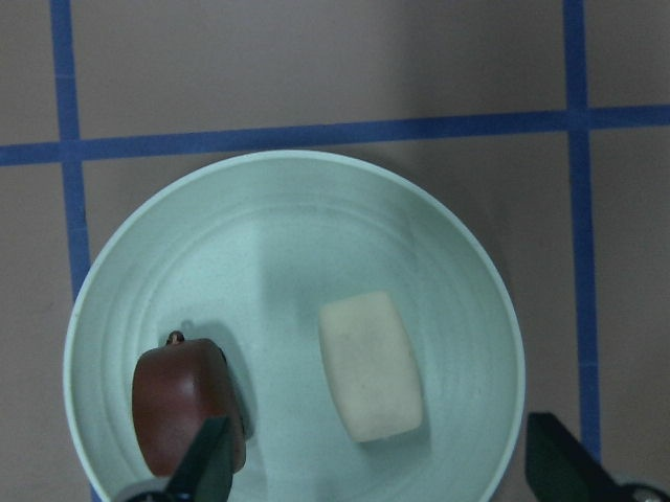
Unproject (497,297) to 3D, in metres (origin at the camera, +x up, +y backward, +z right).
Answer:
(-0.020, -0.207, 0.068)

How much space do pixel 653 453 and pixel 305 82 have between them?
0.25m

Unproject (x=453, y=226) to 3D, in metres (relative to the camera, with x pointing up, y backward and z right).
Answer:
(0.010, -0.204, 0.048)

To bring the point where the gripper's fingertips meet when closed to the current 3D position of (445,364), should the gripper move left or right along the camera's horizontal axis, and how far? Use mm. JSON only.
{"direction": "right", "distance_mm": 38}

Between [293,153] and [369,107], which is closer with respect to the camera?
[293,153]

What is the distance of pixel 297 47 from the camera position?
22.5cm

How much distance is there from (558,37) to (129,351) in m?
0.25

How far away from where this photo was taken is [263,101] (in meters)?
0.23

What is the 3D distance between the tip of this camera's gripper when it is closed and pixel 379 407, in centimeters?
6.2

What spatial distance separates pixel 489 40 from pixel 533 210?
82 mm

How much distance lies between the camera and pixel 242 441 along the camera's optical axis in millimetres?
217

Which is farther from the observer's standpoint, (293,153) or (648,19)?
(648,19)

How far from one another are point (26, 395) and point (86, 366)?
0.164ft

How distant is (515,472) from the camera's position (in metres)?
0.24

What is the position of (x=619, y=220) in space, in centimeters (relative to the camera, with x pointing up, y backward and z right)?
(1.4, -22.9, 13.3)

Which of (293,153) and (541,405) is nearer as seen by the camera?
(293,153)

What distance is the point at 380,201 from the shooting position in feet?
0.70

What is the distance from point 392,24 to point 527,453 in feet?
0.61

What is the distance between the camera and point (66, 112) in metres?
0.23

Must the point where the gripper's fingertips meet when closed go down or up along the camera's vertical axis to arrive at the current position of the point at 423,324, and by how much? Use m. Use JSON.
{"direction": "up", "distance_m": 0.023}

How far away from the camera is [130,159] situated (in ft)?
0.75

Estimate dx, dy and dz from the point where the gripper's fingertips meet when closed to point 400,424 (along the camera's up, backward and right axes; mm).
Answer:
(-21, -61, 16)

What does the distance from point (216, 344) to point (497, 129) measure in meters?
0.17

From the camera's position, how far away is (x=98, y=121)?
0.23 m

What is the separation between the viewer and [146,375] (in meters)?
0.20
